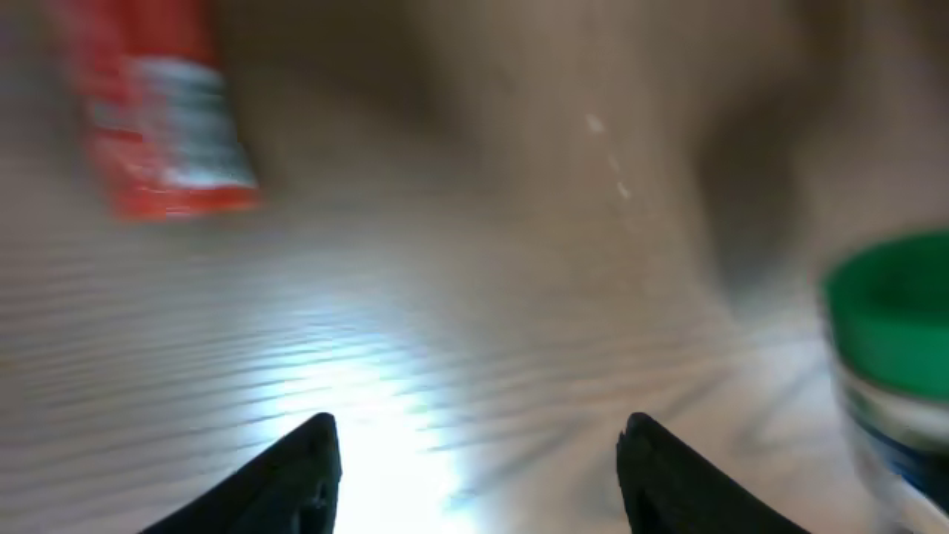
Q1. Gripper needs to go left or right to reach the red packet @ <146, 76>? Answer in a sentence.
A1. Horizontally, the red packet @ <146, 76> is offset from the gripper to the left.

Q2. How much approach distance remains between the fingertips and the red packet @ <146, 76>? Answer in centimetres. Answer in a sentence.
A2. The red packet @ <146, 76> lies ahead of the gripper tips, along the gripper axis, by 6.1 cm.

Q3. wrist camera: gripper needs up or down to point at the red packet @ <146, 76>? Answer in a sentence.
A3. In this camera frame, the fingers aim at the red packet @ <146, 76> once they move up.

